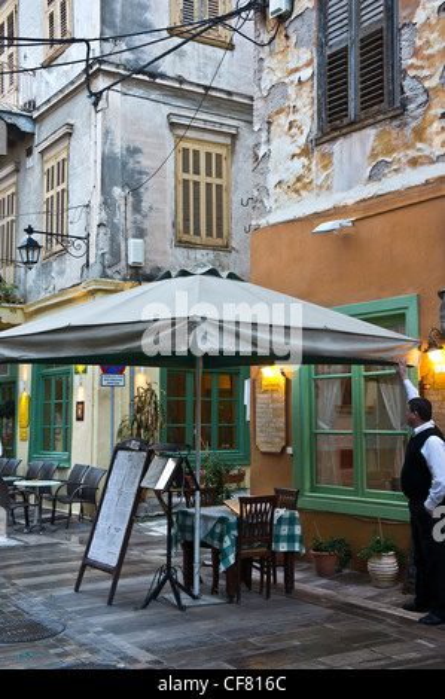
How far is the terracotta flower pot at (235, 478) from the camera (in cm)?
1047.7
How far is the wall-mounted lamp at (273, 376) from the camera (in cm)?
890.6
